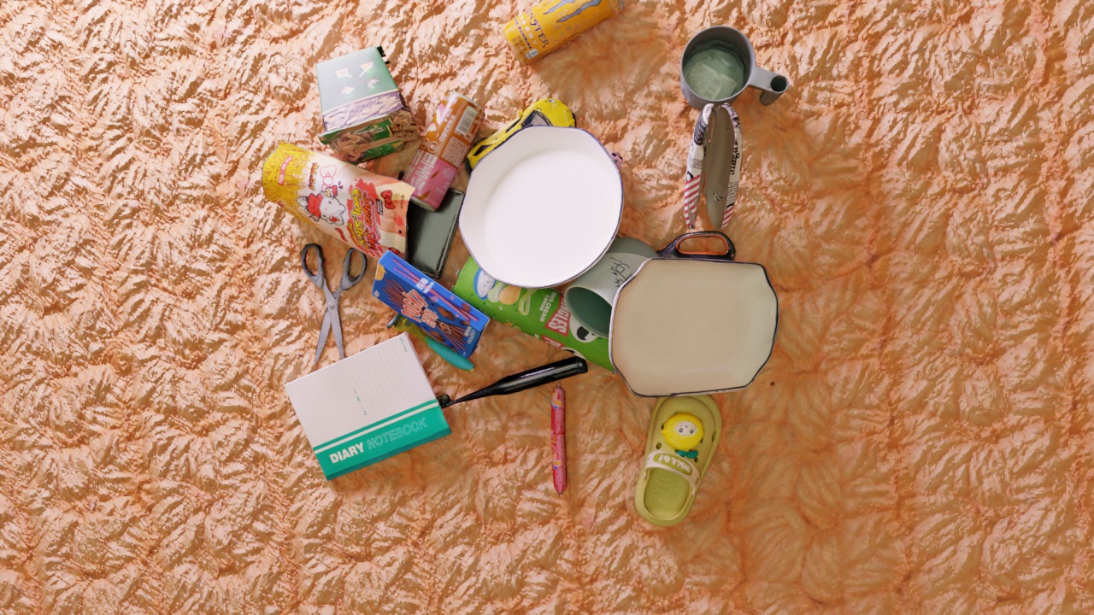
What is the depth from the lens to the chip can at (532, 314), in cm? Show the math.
Opposite edges: (457, 275), (607, 341)
Real size across the view ≈ 21.0 cm
Size in pixels = √((607 - 457)² + (341 - 275)²) = 164 px
Focal length ≈ 780 px
Distance from the camera = focal length × real size / size in pixels = 780 × 21.0 / 164 = 99.9 cm
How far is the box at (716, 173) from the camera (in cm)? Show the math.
Opposite edges: (729, 103), (712, 226)
Real size across the view ≈ 14.7 cm
Size in pixels = √((729 - 712)² + (226 - 103)²) = 124 px
Distance from the camera = focal length × real size / size in pixels = 780 × 14.7 / 124 = 92.5 cm
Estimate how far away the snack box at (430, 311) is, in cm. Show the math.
Opposite edges: (376, 269), (479, 339)
Real size across the view ≈ 16.0 cm
Size in pixels = √((479 - 376)² + (339 - 269)²) = 125 px
Distance from the camera = focal length × real size / size in pixels = 780 × 16.0 / 125 = 99.8 cm
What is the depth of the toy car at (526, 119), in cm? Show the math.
Opposite edges: (464, 162), (574, 114)
Real size across the view ≈ 15.3 cm
Size in pixels = √((574 - 464)² + (162 - 114)²) = 120 px
Distance from the camera = focal length × real size / size in pixels = 780 × 15.3 / 120 = 99.5 cm
